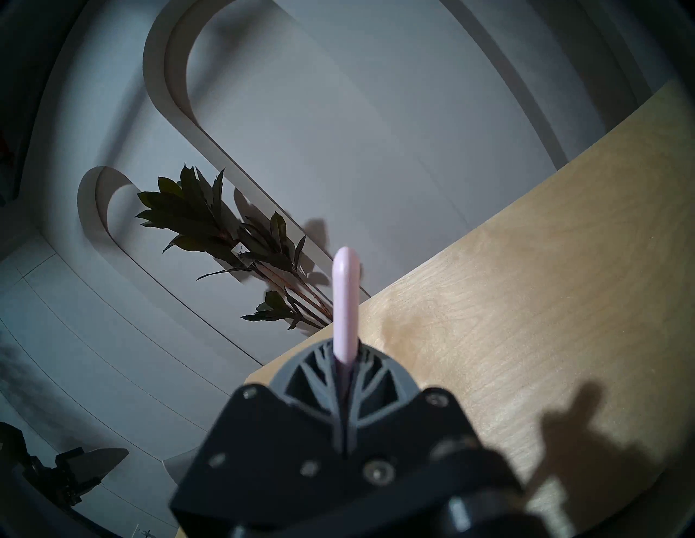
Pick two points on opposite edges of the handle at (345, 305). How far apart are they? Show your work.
Real size ≈ 4.5 cm
Edge pixels: (343, 364), (347, 247)
Size in the image = √((347 - 343)² + (364 - 247)²) = 117 px
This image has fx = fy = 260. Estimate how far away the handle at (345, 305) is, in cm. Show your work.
Depth = focal length · real size / size in the image = 260 · 4.5 / 117 = 10.0 cm
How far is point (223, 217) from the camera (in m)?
1.443
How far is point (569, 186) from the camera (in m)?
0.295
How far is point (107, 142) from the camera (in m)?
1.320
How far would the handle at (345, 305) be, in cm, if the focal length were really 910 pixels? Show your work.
Depth = focal length · real size / size in the image = 910 · 4.5 / 117 = 35.0 cm
